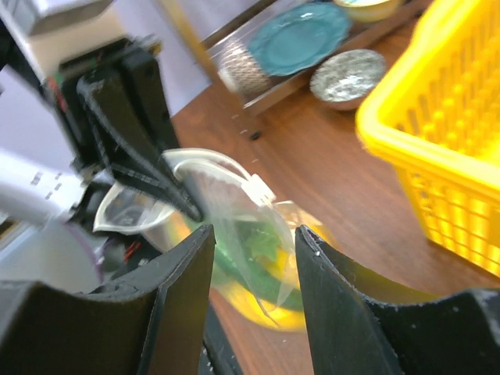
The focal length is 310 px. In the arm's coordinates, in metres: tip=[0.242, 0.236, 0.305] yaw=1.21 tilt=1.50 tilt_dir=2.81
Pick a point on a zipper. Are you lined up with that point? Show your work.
Zipper: at (257, 189)
Spot straight below the gripper: (359, 333)
Offset right in the image ≈ -0.003 m
Offset up in the image ≈ 0.034 m
Image right, in the arm's axes = (cos(yaw), sin(yaw)) = (cos(1.21), sin(1.21)) = (0.353, 0.936)
Image up, in the arm's axes = (-sin(yaw), cos(yaw)) = (-0.936, 0.353)
Move = offset right × image right + offset up × image up = -0.003 × (0.353, 0.936) + 0.034 × (-0.936, 0.353) = (-0.033, 0.009) m
Goal = tip + move = (0.242, 0.236) + (-0.033, 0.009) = (0.209, 0.245) m
Length of the move = √((-0.033)² + 0.009²) = 0.034 m
Lined up (within 0.02 m)? 0.034 ≥ 0.02, so no
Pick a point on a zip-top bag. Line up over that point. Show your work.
Zip-top bag: at (234, 211)
Spot straight below the gripper: (359, 333)
Offset right in the image ≈ -0.030 m
Offset up in the image ≈ 0.038 m
Image right, in the arm's axes = (cos(yaw), sin(yaw)) = (cos(1.21), sin(1.21)) = (0.353, 0.936)
Image up, in the arm's axes = (-sin(yaw), cos(yaw)) = (-0.936, 0.353)
Move = offset right × image right + offset up × image up = -0.030 × (0.353, 0.936) + 0.038 × (-0.936, 0.353) = (-0.046, -0.015) m
Goal = tip + move = (0.242, 0.236) + (-0.046, -0.015) = (0.196, 0.221) m
Length of the move = √((-0.046)² + (-0.015)²) = 0.048 m
Already lined up (within 0.02 m)? 0.048 ≥ 0.02, so no
